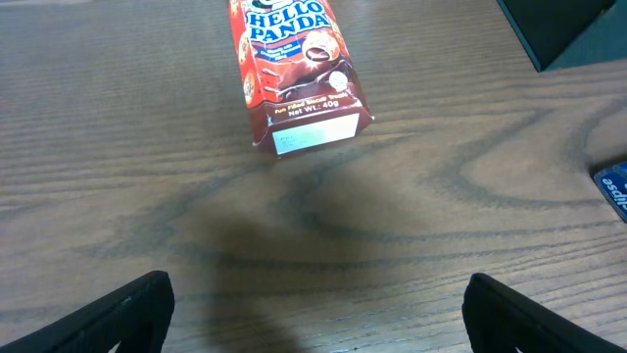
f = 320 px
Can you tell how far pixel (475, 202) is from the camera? Depth: 21.4 centimeters.
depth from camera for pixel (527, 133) I'd say 23.4 centimeters.
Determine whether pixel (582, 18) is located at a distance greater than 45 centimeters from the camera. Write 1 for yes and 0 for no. 0
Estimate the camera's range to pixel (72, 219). Maybe 20.2 centimeters.
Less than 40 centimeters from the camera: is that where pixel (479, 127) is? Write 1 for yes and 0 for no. 1
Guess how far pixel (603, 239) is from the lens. Pixel (603, 239) sits about 20.7 centimeters away.
